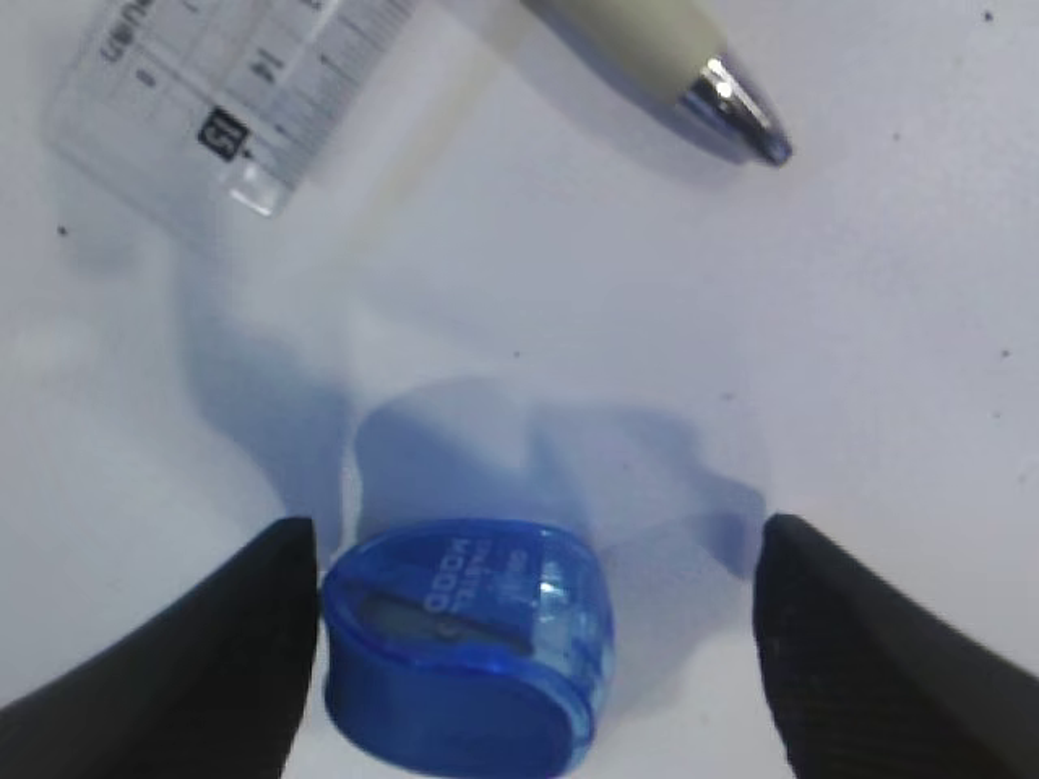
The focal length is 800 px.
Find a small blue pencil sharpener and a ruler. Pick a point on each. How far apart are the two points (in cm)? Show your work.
Small blue pencil sharpener: at (471, 625), depth ≈ 9.7 cm
Ruler: at (189, 96), depth ≈ 10.6 cm
Gap across the image ≈ 7.7 cm
Depth gap = 10.6 − 9.7 = 0.9 cm
Distance = √(gap across the image² + depth gap²) = √(7.7² + 0.9²) = 7.8 cm
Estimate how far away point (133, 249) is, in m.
0.114
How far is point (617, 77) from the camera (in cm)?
10.4
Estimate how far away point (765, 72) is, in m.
0.103
